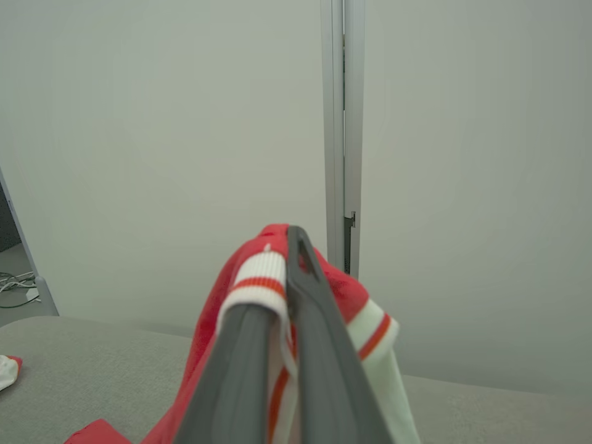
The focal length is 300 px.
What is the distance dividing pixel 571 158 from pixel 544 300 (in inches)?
10.36

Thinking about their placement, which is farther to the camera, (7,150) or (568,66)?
(7,150)

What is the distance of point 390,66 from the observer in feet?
1.684

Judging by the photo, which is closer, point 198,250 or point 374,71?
point 374,71

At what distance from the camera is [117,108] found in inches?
27.09

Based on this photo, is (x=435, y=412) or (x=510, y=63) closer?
(x=435, y=412)

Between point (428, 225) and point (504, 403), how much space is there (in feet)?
0.992

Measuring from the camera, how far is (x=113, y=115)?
0.698 m

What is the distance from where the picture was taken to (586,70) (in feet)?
1.432

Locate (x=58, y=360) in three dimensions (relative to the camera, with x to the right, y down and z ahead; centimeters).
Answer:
(-37.2, 21.8, 45.3)

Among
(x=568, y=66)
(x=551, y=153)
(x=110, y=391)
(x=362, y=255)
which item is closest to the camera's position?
(x=110, y=391)

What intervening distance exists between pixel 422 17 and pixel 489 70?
5.37 inches

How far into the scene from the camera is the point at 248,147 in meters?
0.632

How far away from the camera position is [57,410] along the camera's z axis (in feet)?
1.186

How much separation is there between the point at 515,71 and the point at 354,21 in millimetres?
269

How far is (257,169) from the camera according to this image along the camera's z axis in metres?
0.642

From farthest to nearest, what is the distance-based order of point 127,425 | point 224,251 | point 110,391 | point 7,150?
point 7,150
point 224,251
point 110,391
point 127,425

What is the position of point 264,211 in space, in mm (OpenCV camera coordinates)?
(-70, -23, 670)

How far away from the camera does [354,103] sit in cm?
54.9

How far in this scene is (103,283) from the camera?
90.8cm

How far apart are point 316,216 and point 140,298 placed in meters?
0.605

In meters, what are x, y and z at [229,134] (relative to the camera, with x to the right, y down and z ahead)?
(-0.141, -0.185, 0.635)

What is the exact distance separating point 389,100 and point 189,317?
73.4 cm
